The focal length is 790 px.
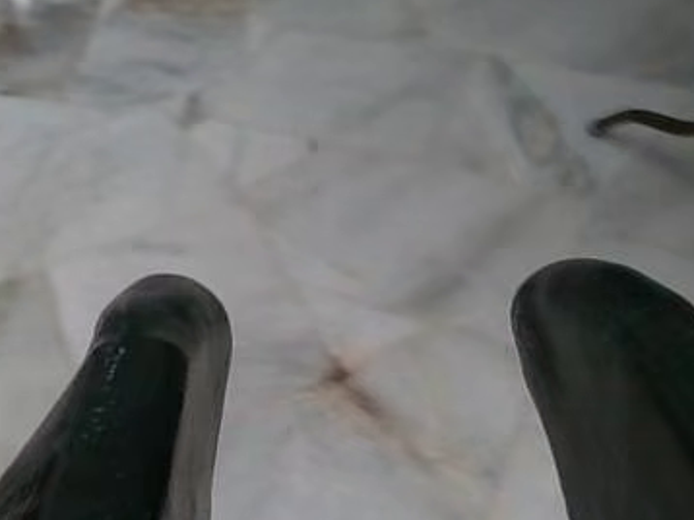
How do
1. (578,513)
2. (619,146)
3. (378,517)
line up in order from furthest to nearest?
(619,146), (378,517), (578,513)

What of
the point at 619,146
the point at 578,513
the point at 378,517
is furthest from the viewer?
the point at 619,146

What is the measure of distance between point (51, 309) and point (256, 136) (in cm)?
41.9

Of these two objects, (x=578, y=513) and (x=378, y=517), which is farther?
(x=378, y=517)

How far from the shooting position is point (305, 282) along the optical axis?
1.025 m

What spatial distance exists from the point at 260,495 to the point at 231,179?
50.5 centimetres

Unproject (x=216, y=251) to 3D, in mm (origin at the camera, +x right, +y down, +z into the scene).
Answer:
(-179, -11, 1067)

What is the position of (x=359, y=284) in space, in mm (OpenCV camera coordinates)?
(14, 32, 1023)

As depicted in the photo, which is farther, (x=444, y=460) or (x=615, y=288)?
(x=444, y=460)

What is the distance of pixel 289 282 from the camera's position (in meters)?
1.026

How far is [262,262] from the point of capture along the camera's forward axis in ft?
3.447

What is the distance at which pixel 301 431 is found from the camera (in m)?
0.883

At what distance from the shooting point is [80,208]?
1.133 metres

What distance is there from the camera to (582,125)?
4.006ft

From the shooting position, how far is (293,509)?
2.694ft

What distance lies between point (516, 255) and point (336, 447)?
357 millimetres

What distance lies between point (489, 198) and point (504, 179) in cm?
4.4

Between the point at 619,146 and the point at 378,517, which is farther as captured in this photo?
the point at 619,146

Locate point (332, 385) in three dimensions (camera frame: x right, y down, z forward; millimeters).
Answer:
(-18, 147, 924)

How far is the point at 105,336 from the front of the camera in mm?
84

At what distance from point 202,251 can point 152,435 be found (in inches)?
40.10

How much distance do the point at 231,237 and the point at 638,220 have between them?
1.748 ft

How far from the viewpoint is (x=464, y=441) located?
0.875 metres
